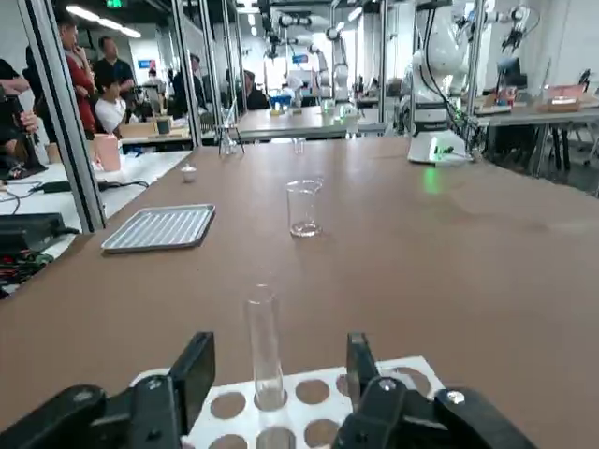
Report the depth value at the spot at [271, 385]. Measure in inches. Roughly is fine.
9 in.
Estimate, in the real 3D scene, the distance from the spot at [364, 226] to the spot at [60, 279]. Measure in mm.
575 mm.
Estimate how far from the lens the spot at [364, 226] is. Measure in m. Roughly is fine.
0.77 m.
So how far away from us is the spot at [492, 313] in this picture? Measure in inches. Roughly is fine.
18 in.
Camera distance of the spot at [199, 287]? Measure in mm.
570 mm.
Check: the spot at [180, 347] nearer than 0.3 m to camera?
No.
